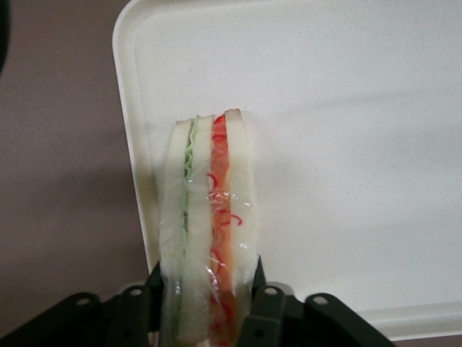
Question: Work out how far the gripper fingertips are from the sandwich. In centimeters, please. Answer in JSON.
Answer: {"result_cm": 4.1}

